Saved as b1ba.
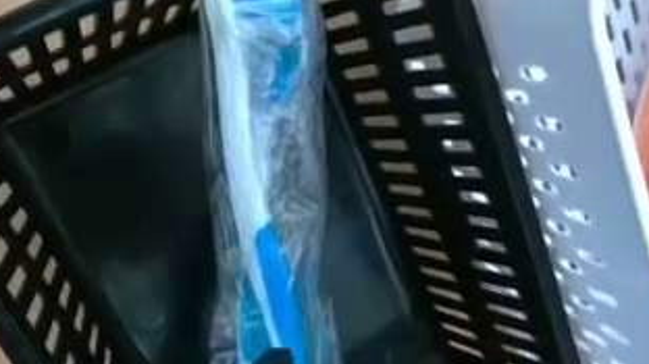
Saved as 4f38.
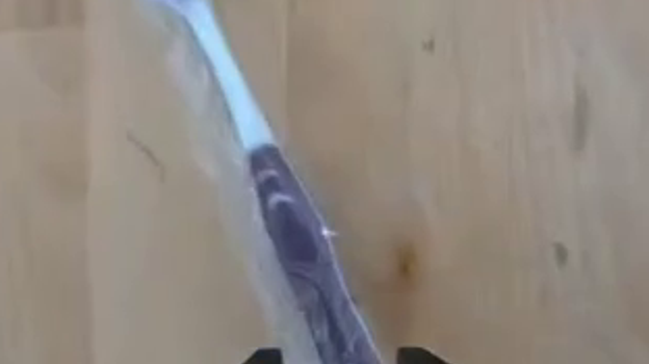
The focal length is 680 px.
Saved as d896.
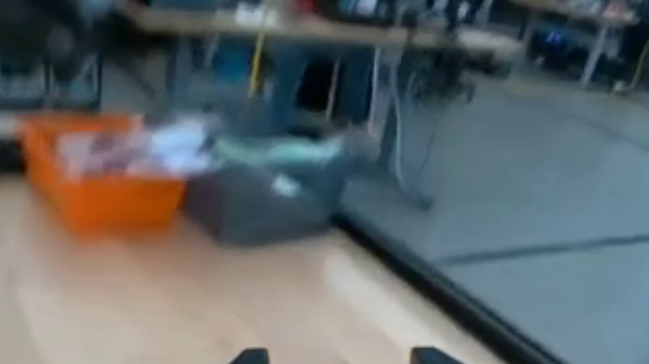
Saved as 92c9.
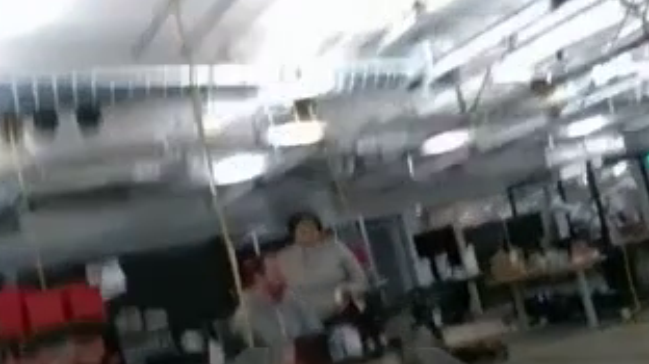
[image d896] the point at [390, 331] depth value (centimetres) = 48.9
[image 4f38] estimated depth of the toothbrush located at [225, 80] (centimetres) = 14.6
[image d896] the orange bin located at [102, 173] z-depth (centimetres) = 54.1
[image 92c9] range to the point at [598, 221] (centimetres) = 586.0
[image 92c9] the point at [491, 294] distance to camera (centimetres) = 585.7
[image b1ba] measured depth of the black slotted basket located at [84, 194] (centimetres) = 16.5
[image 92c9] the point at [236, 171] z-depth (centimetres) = 543.5
